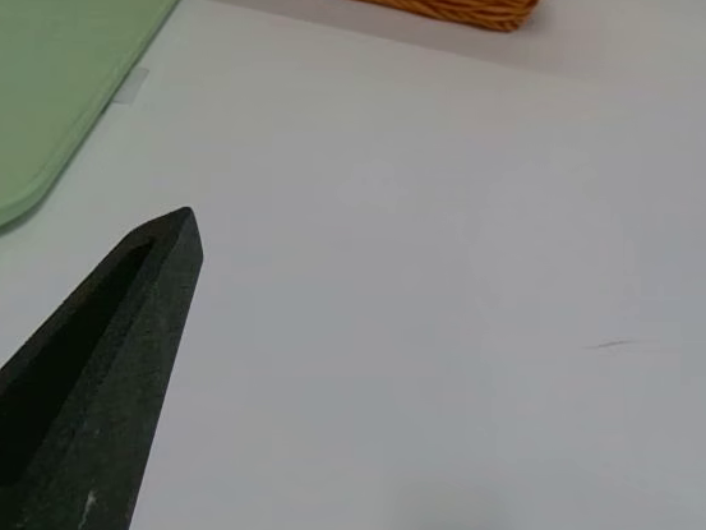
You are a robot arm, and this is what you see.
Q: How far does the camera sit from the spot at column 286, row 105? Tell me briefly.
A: The camera is separated from the spot at column 286, row 105 by 359 mm.
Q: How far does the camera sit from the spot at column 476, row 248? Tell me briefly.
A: The camera is separated from the spot at column 476, row 248 by 307 mm.
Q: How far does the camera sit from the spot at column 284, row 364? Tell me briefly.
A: The camera is separated from the spot at column 284, row 364 by 248 mm.
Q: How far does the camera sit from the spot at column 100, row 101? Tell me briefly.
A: The camera is separated from the spot at column 100, row 101 by 325 mm.
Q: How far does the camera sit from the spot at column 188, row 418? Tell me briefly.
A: The camera is separated from the spot at column 188, row 418 by 229 mm.
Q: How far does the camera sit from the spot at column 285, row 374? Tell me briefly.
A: The camera is separated from the spot at column 285, row 374 by 246 mm.
